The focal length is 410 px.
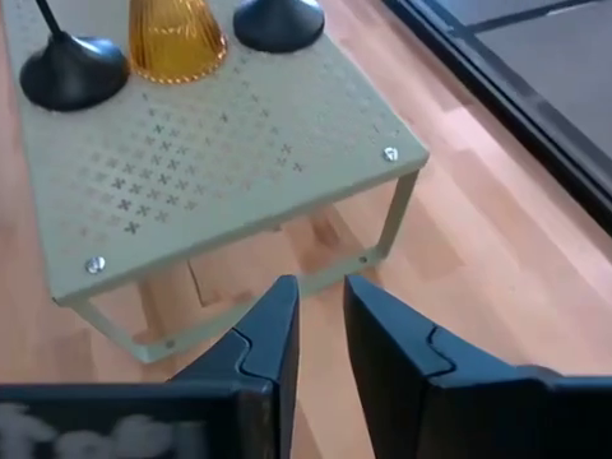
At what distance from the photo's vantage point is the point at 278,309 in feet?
0.273

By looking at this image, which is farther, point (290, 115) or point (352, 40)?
point (352, 40)

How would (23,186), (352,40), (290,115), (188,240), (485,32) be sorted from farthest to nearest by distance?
(485,32) → (352,40) → (23,186) → (290,115) → (188,240)

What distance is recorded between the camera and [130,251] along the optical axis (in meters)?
0.205

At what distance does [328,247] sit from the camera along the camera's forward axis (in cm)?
36.7

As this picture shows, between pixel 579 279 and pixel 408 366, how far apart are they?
0.363 metres

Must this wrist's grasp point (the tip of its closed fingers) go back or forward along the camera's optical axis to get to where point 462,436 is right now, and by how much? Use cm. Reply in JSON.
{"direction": "back", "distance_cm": 5.7}

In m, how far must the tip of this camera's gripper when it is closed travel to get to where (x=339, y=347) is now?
0.224

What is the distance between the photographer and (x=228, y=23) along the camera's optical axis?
312mm

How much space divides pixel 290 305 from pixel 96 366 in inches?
11.06

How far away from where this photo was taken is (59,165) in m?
0.233

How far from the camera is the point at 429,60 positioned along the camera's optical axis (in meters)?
0.511

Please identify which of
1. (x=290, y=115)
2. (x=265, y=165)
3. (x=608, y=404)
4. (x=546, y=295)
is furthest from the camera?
(x=546, y=295)

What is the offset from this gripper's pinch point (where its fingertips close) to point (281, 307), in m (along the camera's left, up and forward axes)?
(0.012, 0.002, -0.025)

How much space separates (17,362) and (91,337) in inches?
2.16

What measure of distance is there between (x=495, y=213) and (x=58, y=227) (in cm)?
35.6

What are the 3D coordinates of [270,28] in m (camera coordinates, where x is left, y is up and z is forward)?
(0.025, 0.141, 0.290)

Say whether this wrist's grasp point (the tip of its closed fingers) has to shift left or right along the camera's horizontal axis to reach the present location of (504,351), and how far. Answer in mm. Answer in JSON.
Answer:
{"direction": "right", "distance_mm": 146}

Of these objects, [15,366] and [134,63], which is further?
[15,366]

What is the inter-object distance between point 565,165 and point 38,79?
0.445 meters

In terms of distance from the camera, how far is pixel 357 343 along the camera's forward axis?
0.093 meters

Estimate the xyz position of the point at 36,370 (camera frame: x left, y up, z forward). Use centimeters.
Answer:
(20.1, -10.5, 30.0)

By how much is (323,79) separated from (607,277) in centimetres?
29.4

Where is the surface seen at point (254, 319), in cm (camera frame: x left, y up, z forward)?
(1.0, -1.7, 7.8)

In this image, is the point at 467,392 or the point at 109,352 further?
the point at 109,352

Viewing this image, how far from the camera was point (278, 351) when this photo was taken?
0.219ft

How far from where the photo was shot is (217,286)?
0.343 metres
